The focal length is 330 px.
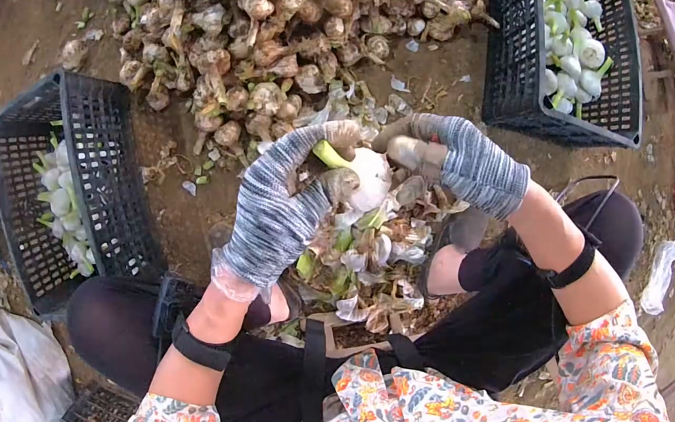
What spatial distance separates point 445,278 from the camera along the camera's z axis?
0.60 meters

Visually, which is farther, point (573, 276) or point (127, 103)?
point (127, 103)

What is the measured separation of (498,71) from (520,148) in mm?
189

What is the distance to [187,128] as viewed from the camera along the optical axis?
2.023 ft

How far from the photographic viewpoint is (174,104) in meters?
0.61

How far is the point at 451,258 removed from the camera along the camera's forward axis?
1.928ft

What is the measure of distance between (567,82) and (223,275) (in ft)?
2.40

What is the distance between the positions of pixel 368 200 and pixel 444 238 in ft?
1.39

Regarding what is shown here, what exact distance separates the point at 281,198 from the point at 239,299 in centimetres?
8.9

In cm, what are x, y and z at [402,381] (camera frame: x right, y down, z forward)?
(6.5, 17.6, 29.5)

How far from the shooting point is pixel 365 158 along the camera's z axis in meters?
0.27

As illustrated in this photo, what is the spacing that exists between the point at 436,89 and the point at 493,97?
12.4 centimetres

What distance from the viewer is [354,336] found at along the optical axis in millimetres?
684

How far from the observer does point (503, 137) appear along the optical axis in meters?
0.64

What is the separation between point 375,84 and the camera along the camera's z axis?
62.0 cm

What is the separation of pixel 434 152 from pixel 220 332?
0.23 meters

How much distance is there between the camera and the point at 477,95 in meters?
0.64

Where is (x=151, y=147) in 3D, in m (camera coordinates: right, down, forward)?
(-0.411, -0.132, 0.623)

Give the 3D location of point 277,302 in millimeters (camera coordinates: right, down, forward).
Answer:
(-113, 173, 590)
